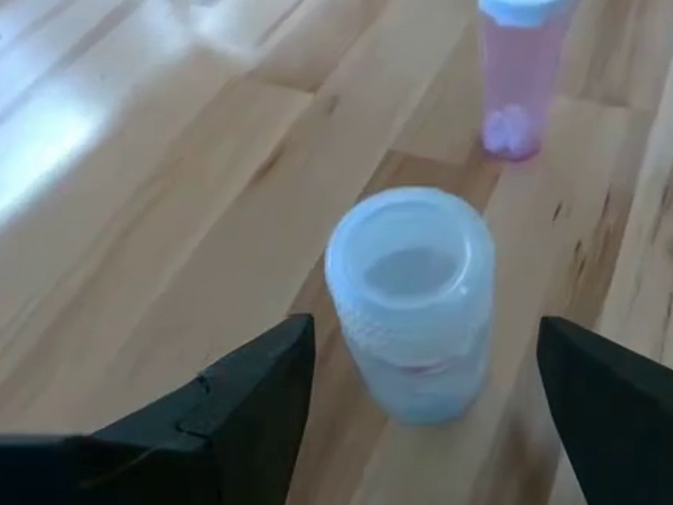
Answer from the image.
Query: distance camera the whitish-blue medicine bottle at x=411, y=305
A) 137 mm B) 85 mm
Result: B
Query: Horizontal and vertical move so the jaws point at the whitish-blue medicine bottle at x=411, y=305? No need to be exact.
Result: Left by 7 mm; up by 18 mm
